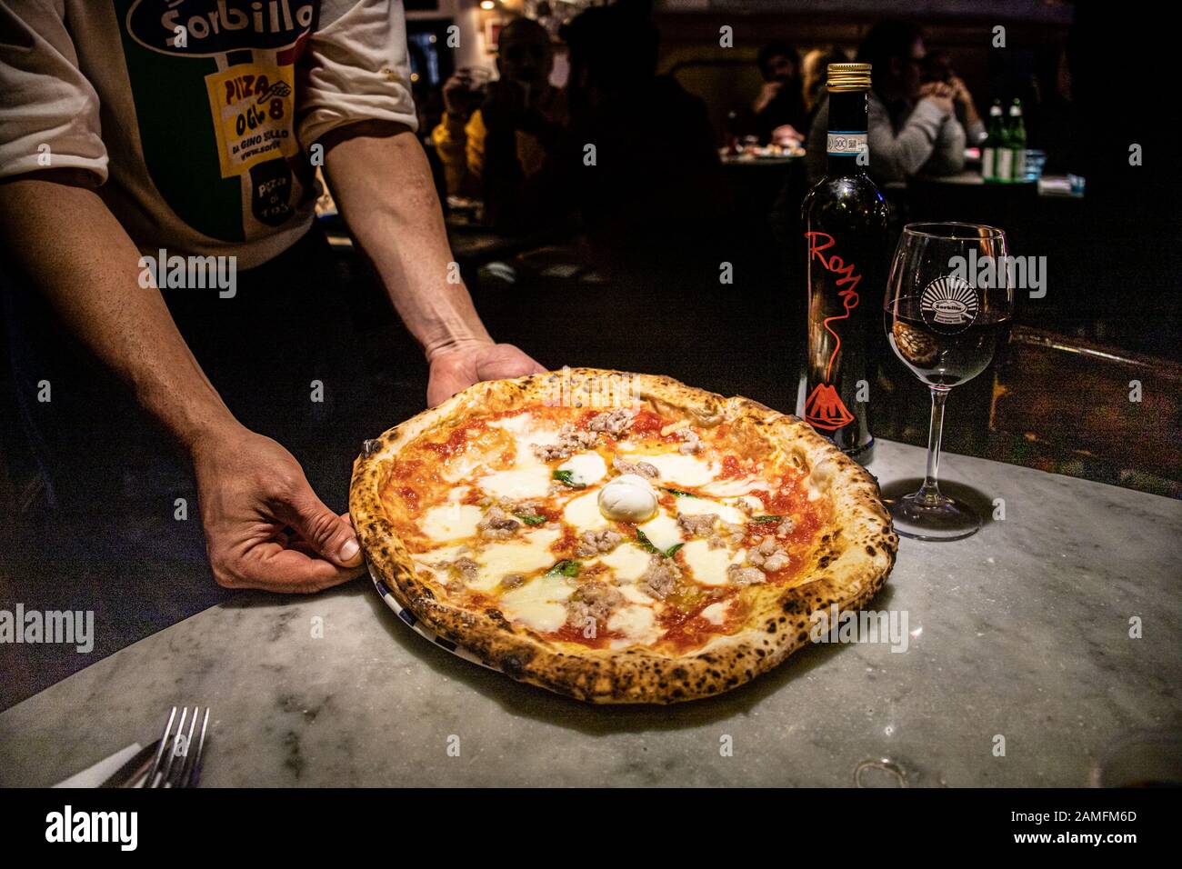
Depth of the glass bottle in background at <843, 270> minus depth of the wine glass at <945, 342>? No need to be exact. Tell me briefly.
About 11 cm further away.

I'd like to know which is nearer the camera: the pizza or the fork. Tell me briefly.
The fork is closer.

The point at <942, 630> — depth? No need to be exact. Tell me briefly.
Somewhere near 68 cm.

Camera-to-point at <266, 575> range? No need to be exact. Tell me briefly.
Estimated at 71 cm.

i need the depth for the point at <32, 344>
No need to be exact. Tell me briefly.
Roughly 104 cm from the viewpoint.

For this image, determine the depth of the point at <1152, 424>. No need to be exact. Tell me briefly.
I'd estimate 87 cm.

